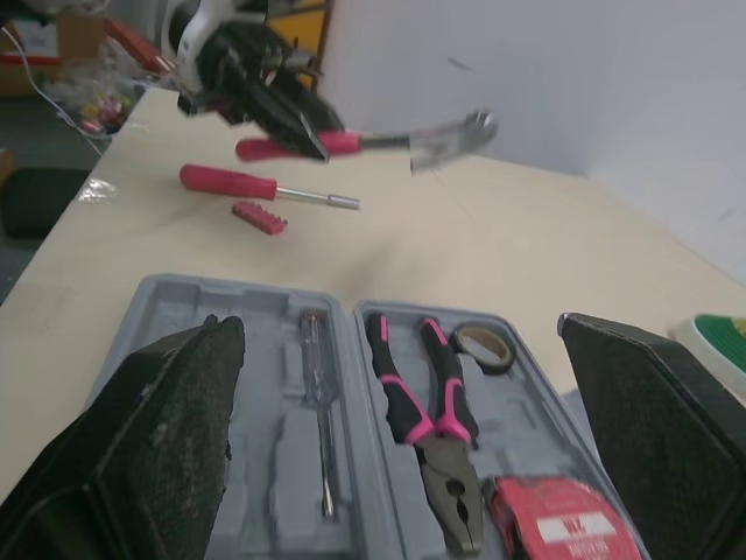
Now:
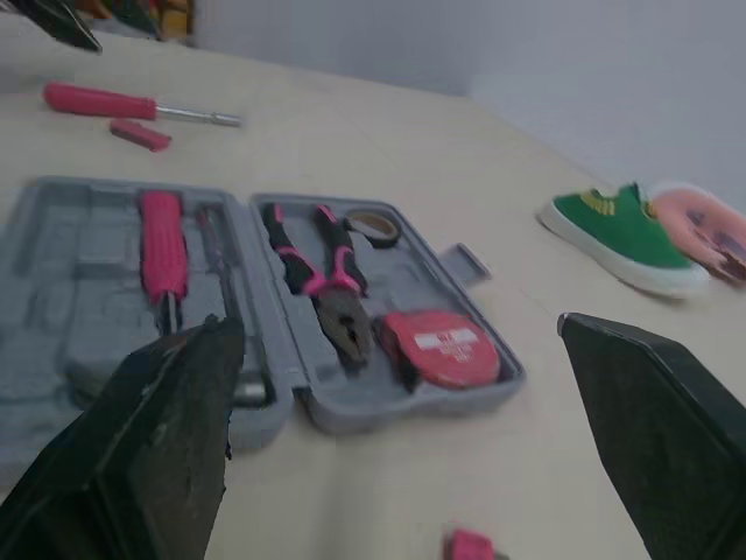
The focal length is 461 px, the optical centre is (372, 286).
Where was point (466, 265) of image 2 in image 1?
hidden
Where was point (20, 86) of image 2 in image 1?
[162, 164]
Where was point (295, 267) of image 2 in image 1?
[399, 404]
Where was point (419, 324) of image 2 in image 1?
[541, 502]
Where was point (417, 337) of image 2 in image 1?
[540, 523]
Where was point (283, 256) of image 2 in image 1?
[387, 386]
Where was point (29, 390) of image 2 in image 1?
hidden
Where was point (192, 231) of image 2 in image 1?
[293, 344]
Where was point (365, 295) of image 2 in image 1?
[475, 447]
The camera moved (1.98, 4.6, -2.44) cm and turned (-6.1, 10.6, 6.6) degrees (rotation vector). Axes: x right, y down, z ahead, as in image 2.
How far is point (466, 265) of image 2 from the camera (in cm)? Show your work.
Same point in image 1: hidden, so can't triangulate
Depth by eye ≈ 31.5 cm
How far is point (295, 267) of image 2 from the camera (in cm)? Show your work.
Same point in image 1: (399, 404)
Lens distortion: small
Without the rotation = (399, 404) rotated by (6.1, -10.6, -6.6) degrees = (324, 354)
Shift in y = 354 - 267 = 87 px
Pixels from centre = 354 - 286 = 68 px
Depth = (focal length · move down - pixels from centre · move ahead) / shift = (461 · 4.6 - 68 · (-2.44)) / 87 = (2120.6 - (-165.92)) / 87 = 2286.52 / 87 = 26.3 cm
